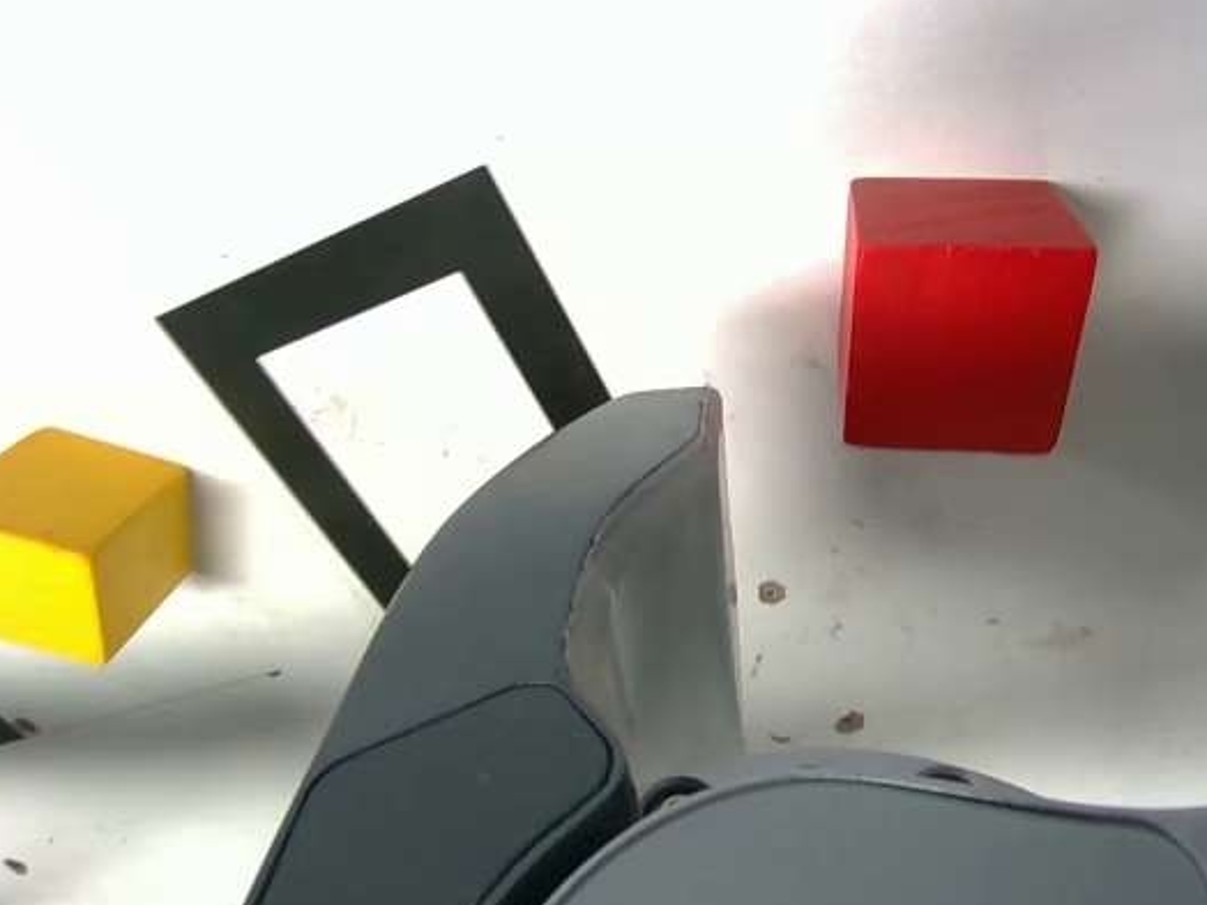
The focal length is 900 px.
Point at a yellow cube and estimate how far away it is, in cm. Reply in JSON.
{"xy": [77, 540], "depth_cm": 21.3}
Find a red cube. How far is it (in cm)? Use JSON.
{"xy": [963, 312], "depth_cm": 15.5}
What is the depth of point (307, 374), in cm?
22.4
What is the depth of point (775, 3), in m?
0.168
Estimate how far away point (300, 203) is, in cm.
19.9
